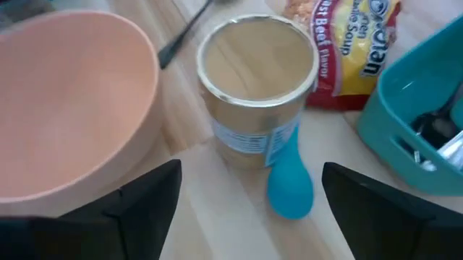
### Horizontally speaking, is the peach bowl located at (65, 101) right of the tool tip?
No.

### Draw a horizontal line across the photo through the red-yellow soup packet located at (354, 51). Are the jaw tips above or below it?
Below.

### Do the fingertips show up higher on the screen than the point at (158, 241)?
Yes.

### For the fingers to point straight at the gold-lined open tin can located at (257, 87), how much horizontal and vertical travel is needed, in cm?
Right: 0.1 centimetres and up: 3.6 centimetres.

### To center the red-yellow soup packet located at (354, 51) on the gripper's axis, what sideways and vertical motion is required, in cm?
Right: 9.0 centimetres and up: 5.0 centimetres.

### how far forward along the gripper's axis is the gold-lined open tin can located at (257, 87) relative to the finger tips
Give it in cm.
About 1.5 centimetres.

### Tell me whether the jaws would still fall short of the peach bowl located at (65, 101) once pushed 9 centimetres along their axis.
Yes.

